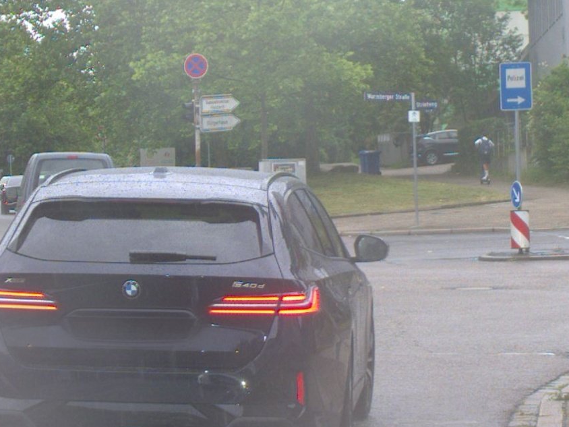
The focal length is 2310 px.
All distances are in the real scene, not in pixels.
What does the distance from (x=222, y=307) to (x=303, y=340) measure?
0.38m

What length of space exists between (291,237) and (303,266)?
16 cm

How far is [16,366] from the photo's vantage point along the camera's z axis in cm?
1009

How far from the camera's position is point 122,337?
9.89 meters

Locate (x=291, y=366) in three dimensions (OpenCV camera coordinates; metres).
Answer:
(0.03, 0.66, 10.04)

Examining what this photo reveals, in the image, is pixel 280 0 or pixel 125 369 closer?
pixel 125 369

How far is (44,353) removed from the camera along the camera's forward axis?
10.2 metres

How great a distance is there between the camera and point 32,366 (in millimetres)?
10045

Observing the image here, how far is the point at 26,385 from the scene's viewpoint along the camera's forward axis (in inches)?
399

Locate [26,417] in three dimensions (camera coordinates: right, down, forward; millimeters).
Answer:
(-1133, 888, 10112)

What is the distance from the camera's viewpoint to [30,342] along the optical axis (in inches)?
400

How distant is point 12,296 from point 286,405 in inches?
50.9

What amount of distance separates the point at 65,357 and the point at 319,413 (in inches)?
44.7

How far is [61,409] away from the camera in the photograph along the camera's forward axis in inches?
396

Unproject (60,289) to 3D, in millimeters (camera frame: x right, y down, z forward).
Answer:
(-989, 332, 10182)

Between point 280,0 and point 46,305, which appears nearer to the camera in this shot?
point 46,305

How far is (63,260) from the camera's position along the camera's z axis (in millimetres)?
10086

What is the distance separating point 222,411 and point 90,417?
23.1 inches

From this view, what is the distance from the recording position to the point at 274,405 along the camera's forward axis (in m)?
10.1

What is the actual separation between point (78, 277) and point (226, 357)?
737mm

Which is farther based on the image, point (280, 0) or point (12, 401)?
point (280, 0)
